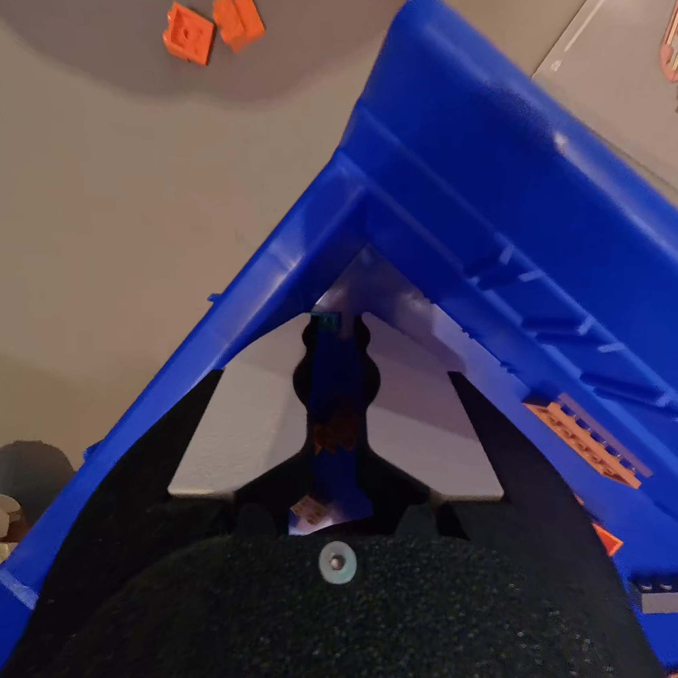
[request] Give me the range from the camera to the spot at pixel (221, 402).
[reply] 83 mm.
[request] Give me the range from the camera to the spot at pixel (206, 72).
[reply] 145 mm.
[request] Give me the range from the camera to the spot at pixel (337, 344).
[reply] 151 mm.
[request] Give me the range from the camera to the spot at pixel (629, 526).
[reply] 147 mm.
[request] Give me the range from the camera to the spot at pixel (472, 468).
[reply] 68 mm.
